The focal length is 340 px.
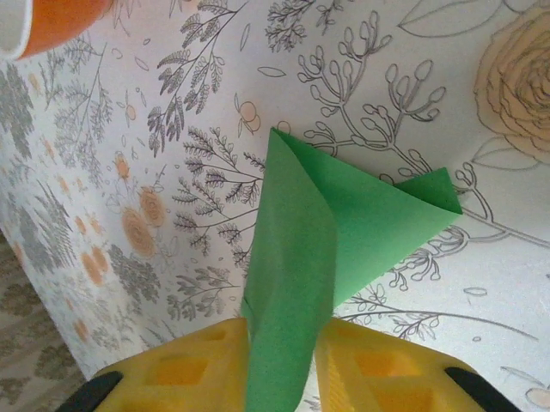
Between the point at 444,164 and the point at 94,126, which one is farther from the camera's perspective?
the point at 94,126

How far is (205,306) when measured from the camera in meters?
0.234

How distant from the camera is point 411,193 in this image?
0.377ft

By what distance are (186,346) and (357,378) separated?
0.120 ft

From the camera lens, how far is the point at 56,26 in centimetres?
13.8

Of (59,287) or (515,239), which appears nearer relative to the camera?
(515,239)

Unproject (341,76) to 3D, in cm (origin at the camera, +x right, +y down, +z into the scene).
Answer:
(2.2, -4.5, 11.7)

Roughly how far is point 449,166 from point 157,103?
154mm

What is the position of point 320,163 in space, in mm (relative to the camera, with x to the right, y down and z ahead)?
(17, -16, 131)

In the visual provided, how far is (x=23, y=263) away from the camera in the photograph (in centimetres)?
59.8

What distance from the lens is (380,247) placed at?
0.125 meters

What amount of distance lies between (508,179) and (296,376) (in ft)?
0.283

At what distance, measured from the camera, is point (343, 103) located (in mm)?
120

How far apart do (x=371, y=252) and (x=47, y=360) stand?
75.2cm

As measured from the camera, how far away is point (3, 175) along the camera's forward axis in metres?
0.466

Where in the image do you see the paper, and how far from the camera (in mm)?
(296,257), 118 mm

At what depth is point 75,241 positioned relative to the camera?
0.368 meters
